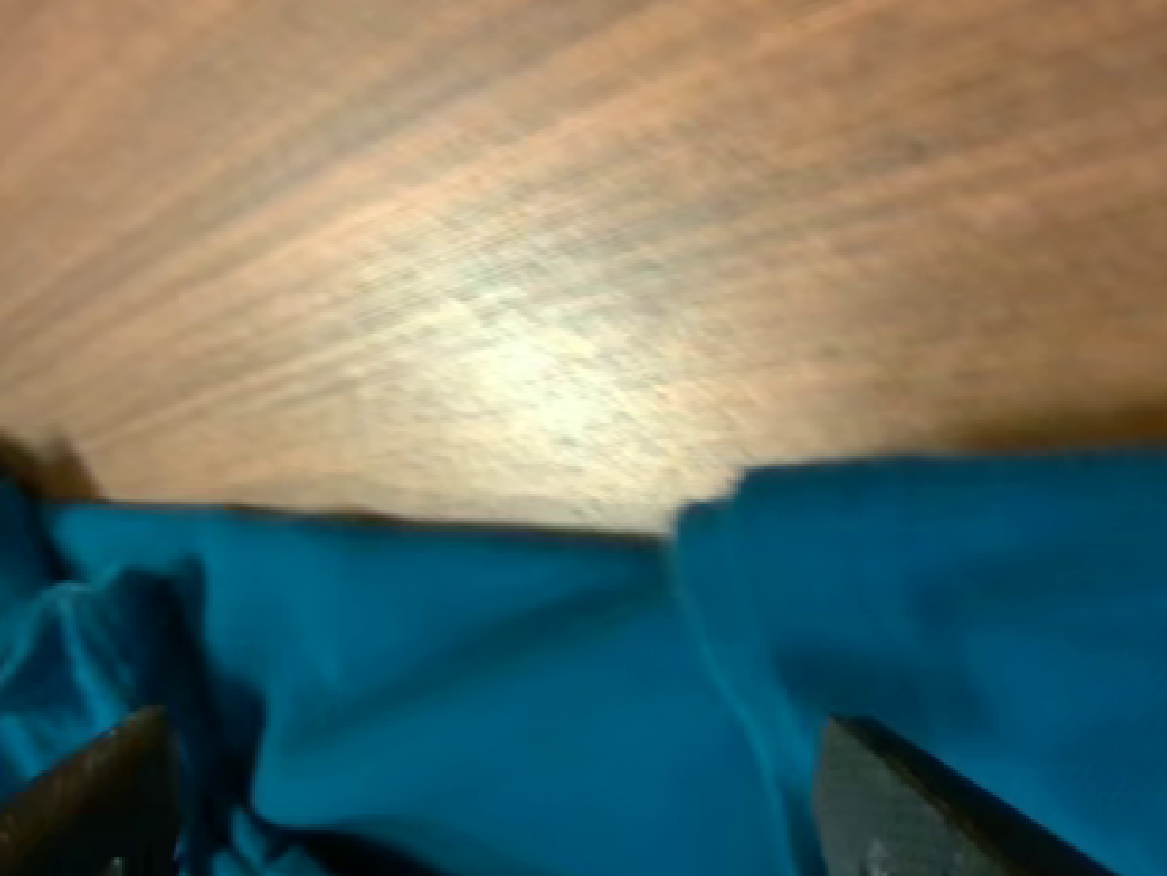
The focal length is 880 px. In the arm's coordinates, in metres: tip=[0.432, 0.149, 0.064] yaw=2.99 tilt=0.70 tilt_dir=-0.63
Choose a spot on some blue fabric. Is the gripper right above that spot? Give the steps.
Blue fabric: pixel (500, 714)
Spot straight below the gripper: (757, 599)
Offset right in the image ~ -0.052 m
Offset up in the image ~ -0.033 m
Image right, in the arm's axes = (cos(yaw), sin(yaw)) = (cos(2.99), sin(2.99)) = (-0.989, 0.151)
Image up, in the arm's axes = (-sin(yaw), cos(yaw)) = (-0.151, -0.989)
Move = offset right * image right + offset up * image up = -0.052 * (-0.989, 0.151) + (-0.033) * (-0.151, -0.989) = (0.056, 0.025) m
Target = tip + move = (0.432, 0.149) + (0.056, 0.025) = (0.488, 0.174) m
Distance to move = sqrt(0.056**2 + 0.025**2) = 0.061 m
Lined up (within 0.02 m)? 0.061 >= 0.02, so no
